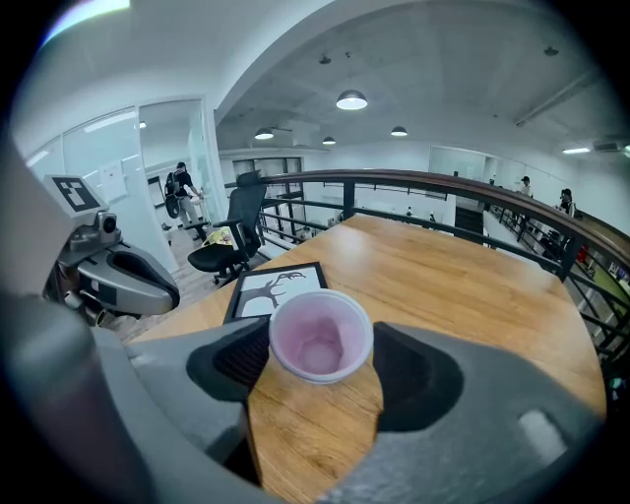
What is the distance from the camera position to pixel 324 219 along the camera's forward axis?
537.6cm

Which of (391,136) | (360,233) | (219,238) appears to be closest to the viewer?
(360,233)

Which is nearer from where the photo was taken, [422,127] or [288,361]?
[288,361]

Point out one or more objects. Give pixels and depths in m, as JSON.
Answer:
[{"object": "red cup", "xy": [322, 336], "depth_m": 0.108}]

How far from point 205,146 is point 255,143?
11.669 feet

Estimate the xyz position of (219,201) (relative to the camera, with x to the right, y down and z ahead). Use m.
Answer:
(-1.533, -0.724, 2.023)

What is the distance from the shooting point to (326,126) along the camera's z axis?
4.741 meters

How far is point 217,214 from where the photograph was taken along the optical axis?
86.64 inches

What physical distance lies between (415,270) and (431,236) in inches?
10.12

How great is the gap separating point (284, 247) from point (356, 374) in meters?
1.645

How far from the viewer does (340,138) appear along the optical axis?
16.326ft

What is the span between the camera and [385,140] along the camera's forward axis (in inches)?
164.81

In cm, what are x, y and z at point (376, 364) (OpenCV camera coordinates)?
(3.7, 7.4, 7.7)

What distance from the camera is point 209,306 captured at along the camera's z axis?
0.889 ft

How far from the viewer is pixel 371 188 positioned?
5.454 m

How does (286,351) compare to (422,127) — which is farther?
(422,127)

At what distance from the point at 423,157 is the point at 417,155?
0.720 ft

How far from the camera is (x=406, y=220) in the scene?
680 mm
